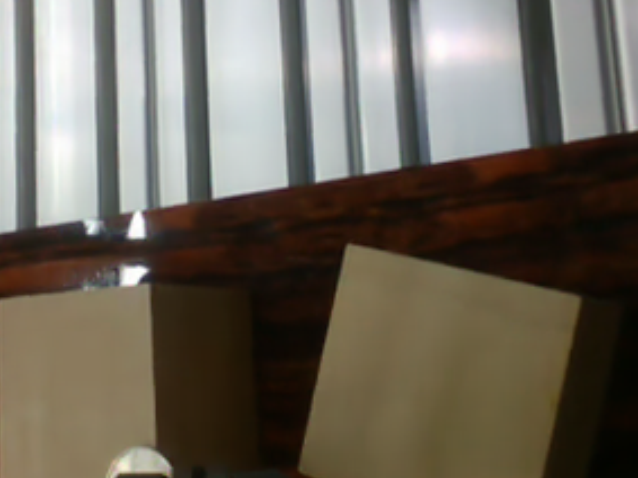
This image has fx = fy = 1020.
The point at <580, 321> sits twenty-four centimetres from the camera.
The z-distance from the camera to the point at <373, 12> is thirty-three centimetres.
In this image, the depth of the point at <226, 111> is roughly thirty-five centimetres.
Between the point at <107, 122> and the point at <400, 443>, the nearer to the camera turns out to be the point at <400, 443>.
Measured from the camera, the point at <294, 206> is thirty-three centimetres away.
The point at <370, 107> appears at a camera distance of thirty-three centimetres.
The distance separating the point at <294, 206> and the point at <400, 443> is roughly eleven centimetres.
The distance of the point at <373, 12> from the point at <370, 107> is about three centimetres.
